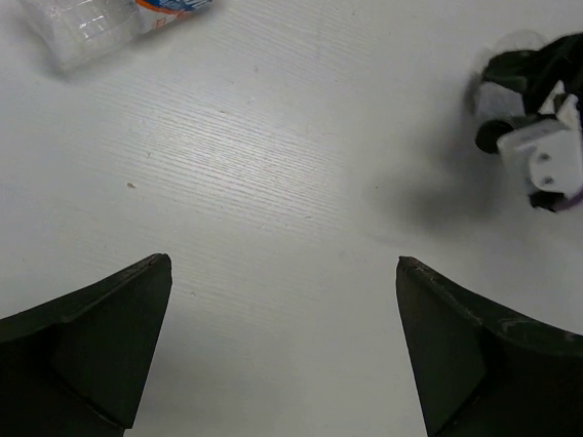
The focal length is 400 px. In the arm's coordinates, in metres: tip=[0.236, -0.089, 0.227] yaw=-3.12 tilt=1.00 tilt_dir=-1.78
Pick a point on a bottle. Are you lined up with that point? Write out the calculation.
Bottle: pixel (85, 12)
Spot straight below the gripper: (207, 256)
Gap right in the image ~ -0.095 m
Gap up in the image ~ 0.169 m
Image right, in the arm's axes = (cos(yaw), sin(yaw)) = (cos(-3.12), sin(-3.12)) = (-1.000, -0.022)
Image up, in the arm's axes = (-sin(yaw), cos(yaw)) = (0.022, -1.000)
Move = gap right * image right + gap up * image up = -0.095 * (-1.000, -0.022) + 0.169 * (0.022, -1.000) = (0.099, -0.167) m
New position = tip + move = (0.236, -0.089) + (0.099, -0.167) = (0.335, -0.256) m
Distance to move = sqrt(0.099**2 + (-0.167)**2) = 0.194 m
Lined up (within 0.02 m)? 0.194 >= 0.02, so no
